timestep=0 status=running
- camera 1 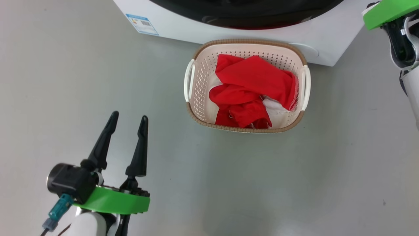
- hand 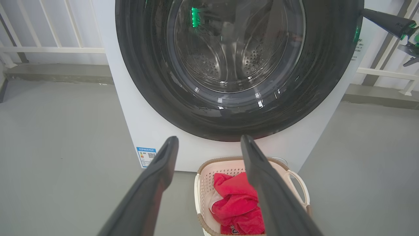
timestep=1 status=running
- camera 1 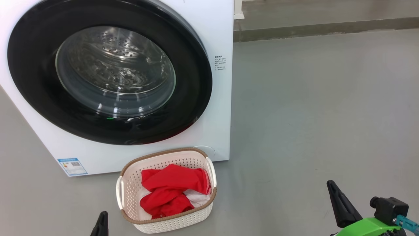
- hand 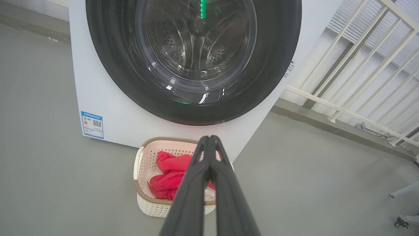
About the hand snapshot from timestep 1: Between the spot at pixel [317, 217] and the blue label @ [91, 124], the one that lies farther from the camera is the spot at pixel [317, 217].
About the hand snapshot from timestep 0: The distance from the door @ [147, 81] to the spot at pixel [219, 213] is 374 millimeters.
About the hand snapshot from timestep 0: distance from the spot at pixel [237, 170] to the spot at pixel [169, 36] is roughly 431 millimeters
